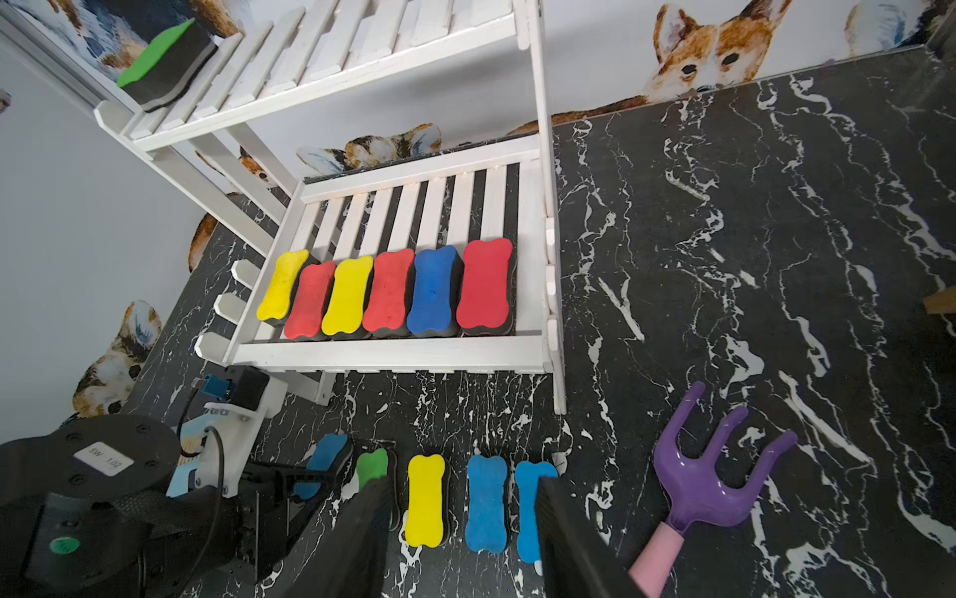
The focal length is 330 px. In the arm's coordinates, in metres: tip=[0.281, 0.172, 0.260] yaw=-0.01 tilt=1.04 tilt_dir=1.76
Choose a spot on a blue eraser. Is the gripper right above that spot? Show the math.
Blue eraser: at (486, 534)
Where the gripper would land: (554, 513)
Gap right in the picture ~ -0.057 m
Gap up in the picture ~ -0.016 m
Picture right, in the arm's axes = (cos(yaw), sin(yaw)) = (cos(-0.01), sin(-0.01)) = (1.000, -0.010)
Picture up, in the arm's axes = (-sin(yaw), cos(yaw)) = (0.010, 1.000)
Move = gap right * picture right + gap up * picture up = -0.057 * (1.000, -0.010) + (-0.016) * (0.010, 1.000) = (-0.057, -0.015) m
New position = tip + move = (0.281, 0.172) + (-0.057, -0.015) = (0.224, 0.157) m
Distance to move = sqrt((-0.057)**2 + (-0.015)**2) = 0.059 m
Lined up (within 0.02 m)? 0.059 >= 0.02, so no
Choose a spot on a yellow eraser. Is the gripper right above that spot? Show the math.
Yellow eraser: at (426, 468)
Where the gripper would land: (554, 513)
Gap right in the picture ~ -0.116 m
Gap up in the picture ~ 0.035 m
Picture right, in the arm's axes = (cos(yaw), sin(yaw)) = (cos(-0.01), sin(-0.01)) = (1.000, -0.010)
Picture up, in the arm's axes = (-sin(yaw), cos(yaw)) = (0.010, 1.000)
Move = gap right * picture right + gap up * picture up = -0.116 * (1.000, -0.010) + 0.035 * (0.010, 1.000) = (-0.116, 0.036) m
New position = tip + move = (0.281, 0.172) + (-0.116, 0.036) = (0.165, 0.208) m
Distance to move = sqrt((-0.116)**2 + 0.036**2) = 0.121 m
Lined up (within 0.02 m)? 0.121 >= 0.02, so no
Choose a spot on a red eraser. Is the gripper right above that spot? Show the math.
Red eraser: at (303, 327)
Where the gripper would land: (554, 513)
Gap right in the picture ~ -0.175 m
Gap up in the picture ~ 0.122 m
Picture right, in the arm's axes = (cos(yaw), sin(yaw)) = (cos(-0.01), sin(-0.01)) = (1.000, -0.010)
Picture up, in the arm's axes = (-sin(yaw), cos(yaw)) = (0.010, 1.000)
Move = gap right * picture right + gap up * picture up = -0.175 * (1.000, -0.010) + 0.122 * (0.010, 1.000) = (-0.174, 0.124) m
New position = tip + move = (0.281, 0.172) + (-0.174, 0.124) = (0.107, 0.296) m
Distance to move = sqrt((-0.174)**2 + 0.124**2) = 0.214 m
Lined up (within 0.02 m)? 0.214 >= 0.02, so no
